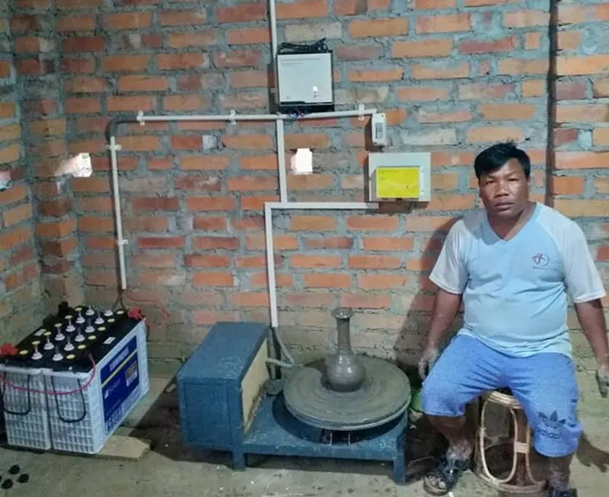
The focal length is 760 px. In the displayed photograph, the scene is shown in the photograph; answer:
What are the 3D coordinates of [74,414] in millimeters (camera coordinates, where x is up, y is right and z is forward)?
(-569, -790, 2611)

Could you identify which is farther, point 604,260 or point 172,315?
point 172,315

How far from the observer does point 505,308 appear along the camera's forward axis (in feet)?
7.93

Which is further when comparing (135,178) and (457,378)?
(135,178)

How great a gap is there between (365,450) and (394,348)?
0.57m

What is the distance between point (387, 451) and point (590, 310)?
0.78 metres

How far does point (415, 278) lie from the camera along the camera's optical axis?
112 inches

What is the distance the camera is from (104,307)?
10.4 feet

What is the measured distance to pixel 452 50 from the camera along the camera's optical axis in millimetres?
2621

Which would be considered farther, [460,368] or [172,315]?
[172,315]

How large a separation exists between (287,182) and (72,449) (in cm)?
123

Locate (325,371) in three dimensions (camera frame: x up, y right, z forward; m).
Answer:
(-0.43, 0.07, 2.66)

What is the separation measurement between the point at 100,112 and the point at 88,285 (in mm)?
721

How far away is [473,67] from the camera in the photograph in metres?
2.62

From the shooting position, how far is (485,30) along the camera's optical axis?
8.48 ft

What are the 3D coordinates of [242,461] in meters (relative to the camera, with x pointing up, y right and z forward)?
(-0.72, -0.21, 2.56)

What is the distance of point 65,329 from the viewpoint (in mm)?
2801

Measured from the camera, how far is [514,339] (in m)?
2.41

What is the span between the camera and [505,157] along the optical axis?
2344 mm

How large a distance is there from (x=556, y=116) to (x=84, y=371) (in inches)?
70.5

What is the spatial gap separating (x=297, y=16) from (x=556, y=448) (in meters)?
1.67
